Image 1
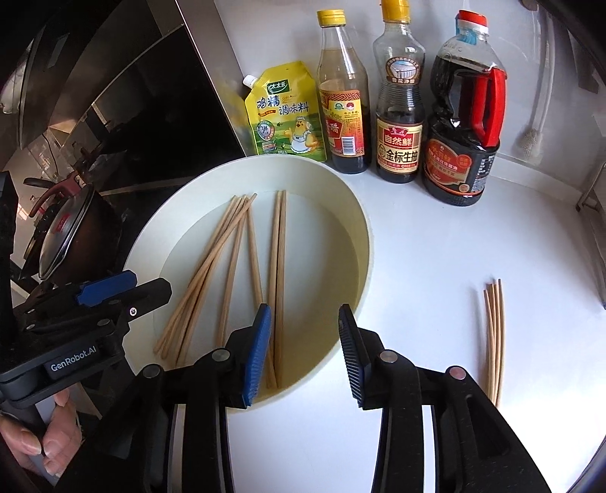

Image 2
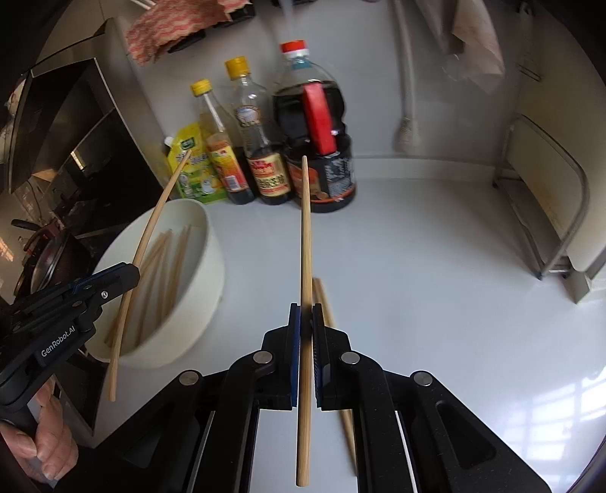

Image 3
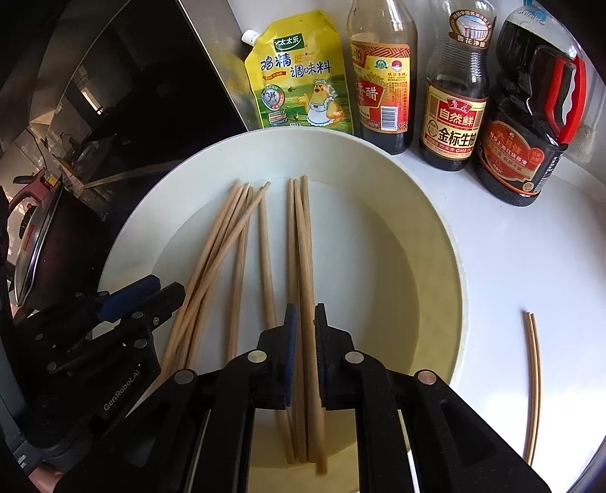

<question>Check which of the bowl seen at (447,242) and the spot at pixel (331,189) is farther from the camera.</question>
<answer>spot at pixel (331,189)</answer>
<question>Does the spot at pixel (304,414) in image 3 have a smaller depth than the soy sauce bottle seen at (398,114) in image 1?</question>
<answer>Yes</answer>
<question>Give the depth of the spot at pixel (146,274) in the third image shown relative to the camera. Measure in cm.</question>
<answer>21.7</answer>
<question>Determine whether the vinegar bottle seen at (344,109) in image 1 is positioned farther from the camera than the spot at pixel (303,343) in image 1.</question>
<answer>Yes</answer>
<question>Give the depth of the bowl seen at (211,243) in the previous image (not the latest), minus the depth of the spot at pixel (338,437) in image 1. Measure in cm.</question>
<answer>10.0</answer>
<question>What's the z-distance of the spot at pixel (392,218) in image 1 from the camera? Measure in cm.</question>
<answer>28.2</answer>
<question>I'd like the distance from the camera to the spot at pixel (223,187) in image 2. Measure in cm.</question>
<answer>44.4</answer>
